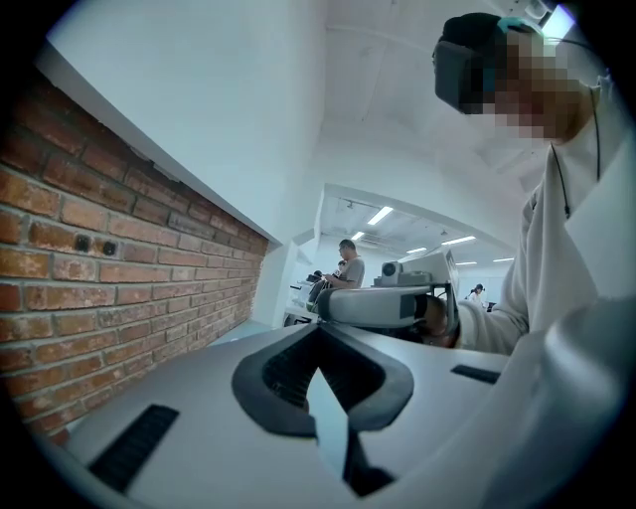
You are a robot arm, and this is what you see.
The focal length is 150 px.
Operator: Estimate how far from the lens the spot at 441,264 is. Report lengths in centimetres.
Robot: 13.6
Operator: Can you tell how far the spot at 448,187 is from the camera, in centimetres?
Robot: 147.8
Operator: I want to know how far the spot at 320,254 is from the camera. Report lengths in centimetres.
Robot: 556.8
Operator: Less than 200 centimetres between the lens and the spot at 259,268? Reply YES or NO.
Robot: YES
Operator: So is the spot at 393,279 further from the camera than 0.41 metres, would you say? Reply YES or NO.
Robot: NO
